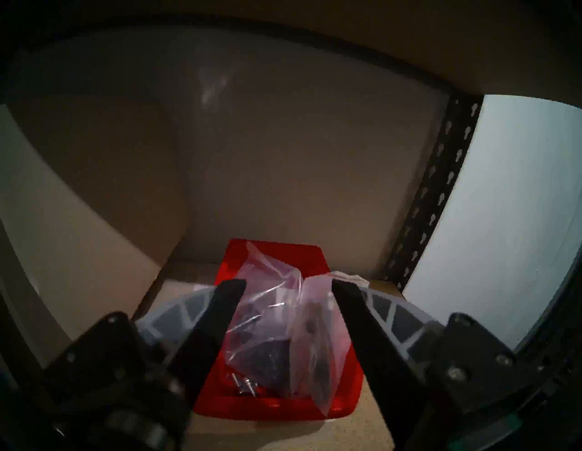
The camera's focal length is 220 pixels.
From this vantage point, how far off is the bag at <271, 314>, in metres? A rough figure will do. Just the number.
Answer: 0.17
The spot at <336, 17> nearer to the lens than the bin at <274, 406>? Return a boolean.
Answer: False
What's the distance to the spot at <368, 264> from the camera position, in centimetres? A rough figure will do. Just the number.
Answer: 44
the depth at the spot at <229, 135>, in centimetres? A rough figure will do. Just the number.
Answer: 32
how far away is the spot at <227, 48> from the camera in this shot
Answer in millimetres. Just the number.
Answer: 269
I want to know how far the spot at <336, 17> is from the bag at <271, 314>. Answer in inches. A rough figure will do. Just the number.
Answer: 11
